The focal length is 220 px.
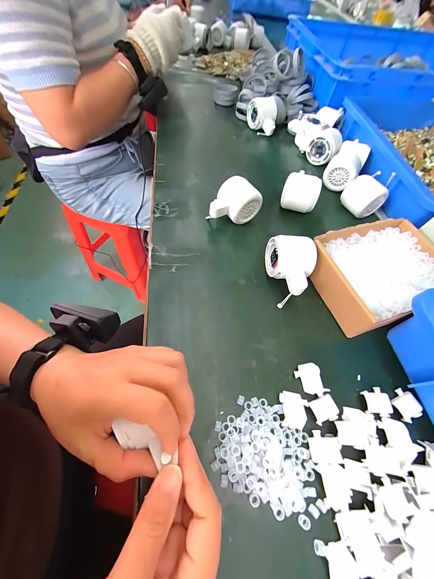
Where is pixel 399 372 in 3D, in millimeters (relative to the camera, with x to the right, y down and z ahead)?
(221, 101, 269)

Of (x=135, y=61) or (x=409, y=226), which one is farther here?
(x=135, y=61)

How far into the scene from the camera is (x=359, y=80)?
19.64 inches

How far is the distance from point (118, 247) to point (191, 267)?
0.637 m

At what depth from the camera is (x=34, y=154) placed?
56.5 centimetres

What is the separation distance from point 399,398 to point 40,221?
174.9 cm

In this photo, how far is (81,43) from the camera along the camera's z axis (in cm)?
40.0

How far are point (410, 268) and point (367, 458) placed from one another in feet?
0.818

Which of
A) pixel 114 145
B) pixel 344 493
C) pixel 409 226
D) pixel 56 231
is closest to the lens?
pixel 344 493

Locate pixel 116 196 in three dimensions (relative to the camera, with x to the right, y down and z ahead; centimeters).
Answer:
(-27.6, -25.7, 61.0)

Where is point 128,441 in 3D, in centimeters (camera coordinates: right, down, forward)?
(-6.7, 11.5, 16.8)

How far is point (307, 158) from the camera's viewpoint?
495 millimetres

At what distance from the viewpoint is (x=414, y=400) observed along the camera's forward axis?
248mm

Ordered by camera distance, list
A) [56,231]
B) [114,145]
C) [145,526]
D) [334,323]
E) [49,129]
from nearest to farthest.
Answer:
[145,526] < [334,323] < [49,129] < [114,145] < [56,231]

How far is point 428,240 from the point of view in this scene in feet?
1.060

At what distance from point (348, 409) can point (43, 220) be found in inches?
67.22

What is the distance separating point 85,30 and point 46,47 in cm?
7.4

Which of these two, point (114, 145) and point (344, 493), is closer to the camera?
point (344, 493)

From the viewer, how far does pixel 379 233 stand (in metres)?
0.335

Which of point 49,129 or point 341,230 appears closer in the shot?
point 341,230

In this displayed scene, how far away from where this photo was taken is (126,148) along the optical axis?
1.942 feet

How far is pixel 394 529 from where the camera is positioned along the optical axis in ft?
0.616

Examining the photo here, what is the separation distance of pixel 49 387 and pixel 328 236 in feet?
1.166
